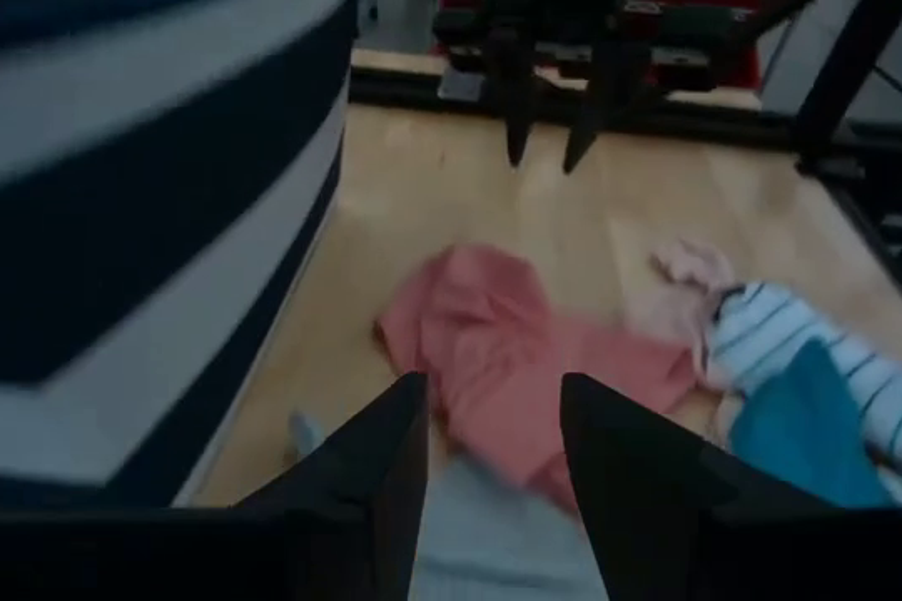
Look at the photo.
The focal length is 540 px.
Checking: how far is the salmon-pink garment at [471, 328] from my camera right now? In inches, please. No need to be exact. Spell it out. Fourteen inches.
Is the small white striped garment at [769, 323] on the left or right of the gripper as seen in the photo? Right.
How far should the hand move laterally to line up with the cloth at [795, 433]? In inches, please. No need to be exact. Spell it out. Seven inches to the right.
